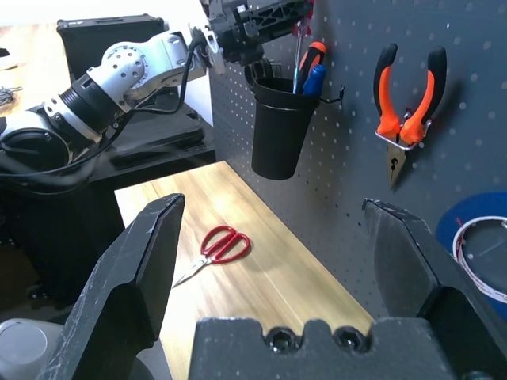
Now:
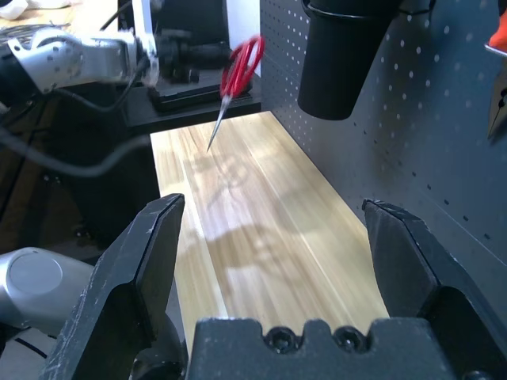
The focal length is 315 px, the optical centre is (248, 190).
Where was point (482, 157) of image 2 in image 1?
[390, 202]
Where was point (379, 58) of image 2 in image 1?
[311, 127]
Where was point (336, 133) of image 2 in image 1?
[284, 182]
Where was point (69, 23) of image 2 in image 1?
[20, 86]
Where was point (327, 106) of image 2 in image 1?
[275, 170]
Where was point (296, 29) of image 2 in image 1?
[243, 96]
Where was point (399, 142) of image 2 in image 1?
[333, 190]
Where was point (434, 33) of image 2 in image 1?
[346, 113]
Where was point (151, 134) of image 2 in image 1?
[115, 191]
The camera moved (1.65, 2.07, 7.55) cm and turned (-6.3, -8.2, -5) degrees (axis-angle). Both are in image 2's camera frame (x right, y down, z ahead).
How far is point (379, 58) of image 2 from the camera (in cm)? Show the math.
Same point in image 1: (311, 127)
Lens distortion: small
With the camera's turn undone = (311, 127) rotated by (6.3, 8.2, 5) degrees = (369, 95)
Parallax in y = 95 - 58 = 37 px
Pixels from centre = 95 - 190 = -95 px
Depth = (focal length * move down - pixels from centre * move ahead) / parallax = (315 * 2.07 - (-95) * 7.55) / 37 = (652.05 - (-717.25)) / 37 = 1369.3 / 37 = 37.0 cm
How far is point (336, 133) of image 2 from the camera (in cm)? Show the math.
Same point in image 1: (284, 182)
Lens distortion: small
With the camera's turn undone = (284, 182) rotated by (6.3, 8.2, 5) degrees = (333, 152)
Parallax in y = 152 - 133 = 19 px
Pixels from centre = 152 - 190 = -38 px
Depth = (focal length * move down - pixels from centre * move ahead) / parallax = (315 * 2.07 - (-38) * 7.55) / 19 = (652.05 - (-286.9)) / 19 = 938.95 / 19 = 49.4 cm
